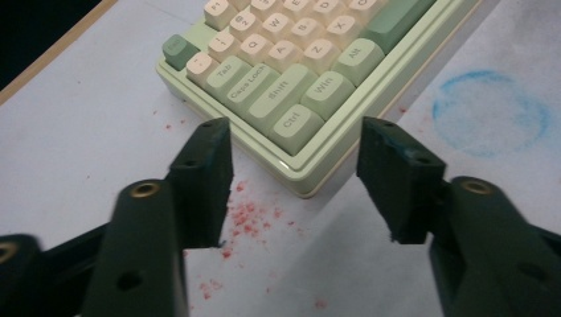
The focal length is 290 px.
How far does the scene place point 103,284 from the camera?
0.164 feet

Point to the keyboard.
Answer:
(291, 99)
